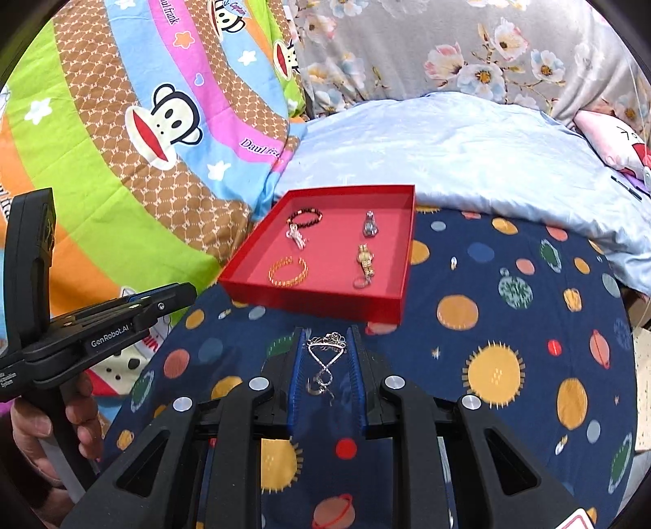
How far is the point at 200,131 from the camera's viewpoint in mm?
474

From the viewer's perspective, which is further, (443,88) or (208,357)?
(443,88)

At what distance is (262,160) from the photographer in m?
0.55

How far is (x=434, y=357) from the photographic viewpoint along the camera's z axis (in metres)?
0.23

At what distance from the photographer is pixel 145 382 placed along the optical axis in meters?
0.28

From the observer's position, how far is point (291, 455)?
0.19 meters

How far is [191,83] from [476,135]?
2.577 feet

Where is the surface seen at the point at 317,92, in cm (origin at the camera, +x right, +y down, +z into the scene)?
(-4.5, -86.2, 97.5)

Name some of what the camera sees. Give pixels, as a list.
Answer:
- thin silver necklace [324, 362]

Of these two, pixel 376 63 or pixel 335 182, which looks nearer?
pixel 335 182

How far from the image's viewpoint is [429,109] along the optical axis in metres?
0.79

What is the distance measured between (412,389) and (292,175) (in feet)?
1.79

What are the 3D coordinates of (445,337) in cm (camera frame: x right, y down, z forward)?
(12.7, 6.8, 24.3)

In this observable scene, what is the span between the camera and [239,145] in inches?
22.20

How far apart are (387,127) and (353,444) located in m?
0.83

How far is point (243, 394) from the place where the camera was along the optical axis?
7.1 centimetres

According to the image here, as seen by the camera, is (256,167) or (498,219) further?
(256,167)

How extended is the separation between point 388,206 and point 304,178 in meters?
0.20
